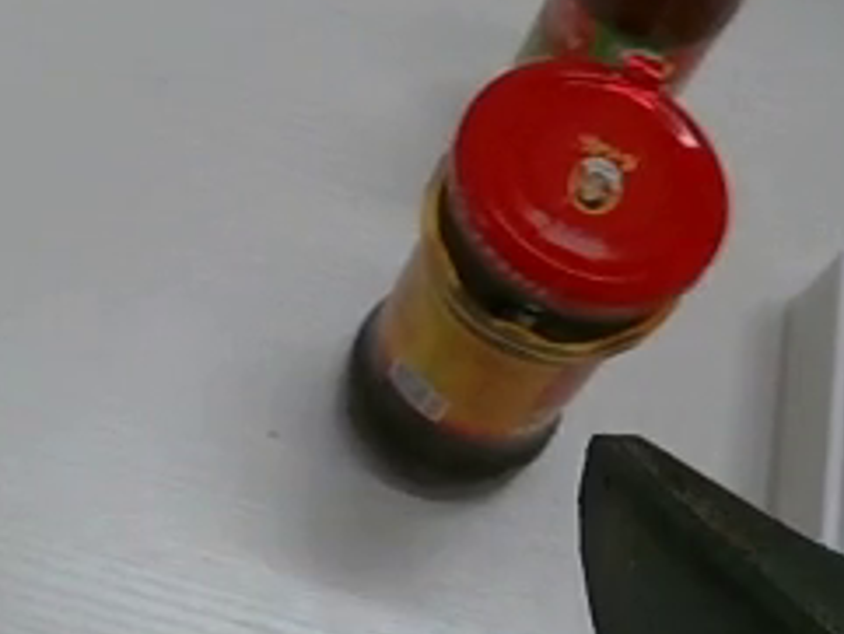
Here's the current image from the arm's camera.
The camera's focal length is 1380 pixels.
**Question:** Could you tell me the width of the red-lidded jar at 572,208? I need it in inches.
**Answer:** approximately 2.3 inches

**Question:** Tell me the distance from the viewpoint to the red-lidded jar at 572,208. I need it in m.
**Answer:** approximately 0.307 meters

